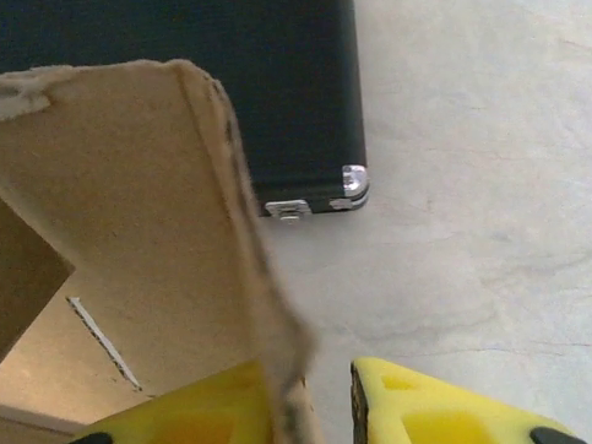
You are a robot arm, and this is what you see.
Operator: Looking down from my wrist, is the black case at [256, 7] off to my left? Answer yes or no.
Robot: Yes.
Operator: Looking down from my wrist, is the cardboard at [30, 134] off to my left? Answer yes or no.
Robot: Yes.
Operator: How far must you still advance to be level with the black case at [256, 7]?
Robot: 28.9 cm.
Operator: At what distance from the camera does the cardboard at [30, 134] appear?
Robot: 7.5 cm.
Operator: What's the vertical misalignment between the gripper heading and the black case at [256, 7], seen in the wrist cam?
Robot: Up by 4.5 cm.
